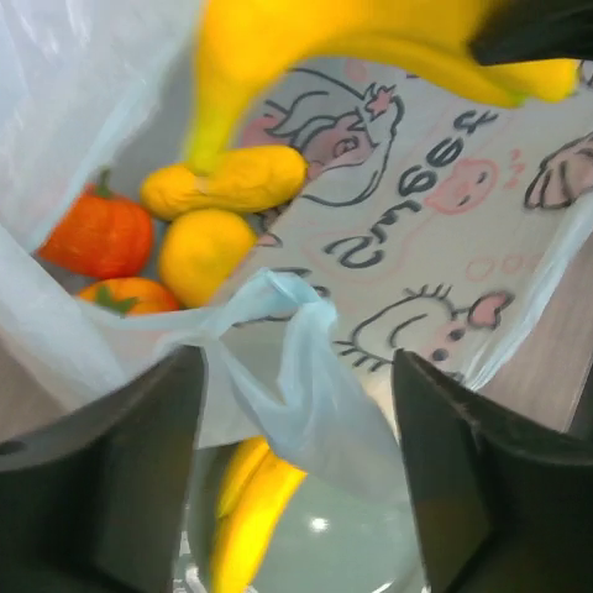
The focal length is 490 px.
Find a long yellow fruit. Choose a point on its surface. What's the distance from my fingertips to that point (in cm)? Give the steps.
Where the fingertips would meet: at (297, 358), depth ≈ 14.9 cm
Long yellow fruit: at (246, 531), depth ≈ 27.7 cm
Forward = object depth - fingertip depth = 27.7 - 14.9 = 12.8 cm
Right of the fingertips ≈ -3.2 cm
Down from the fingertips ≈ 11.6 cm
Total distance = √(forward² + right² + down²) = √(12.8² + (-3.2)² + 11.6²) = 17.6 cm
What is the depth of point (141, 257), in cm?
33.4
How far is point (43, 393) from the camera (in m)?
0.343
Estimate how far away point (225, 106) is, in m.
0.145
